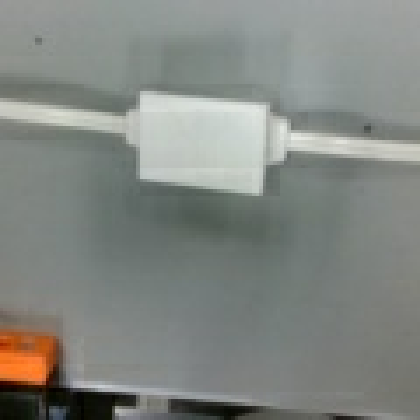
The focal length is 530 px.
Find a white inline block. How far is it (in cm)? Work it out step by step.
Pixel: (204, 141)
Edges: (138, 136), (263, 149)
Apparent span = √((263 - 138)² + (149 - 136)²) = 126 px
Real span ≈ 4.3 cm
Distance from the camera = focal length · real span / apparent span = 530 · 4.3 / 126 = 18.1 cm
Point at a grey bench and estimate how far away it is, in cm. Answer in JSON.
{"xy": [211, 288], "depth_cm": 22.6}
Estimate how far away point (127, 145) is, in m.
0.204
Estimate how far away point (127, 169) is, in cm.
20.7
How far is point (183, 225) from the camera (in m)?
0.215
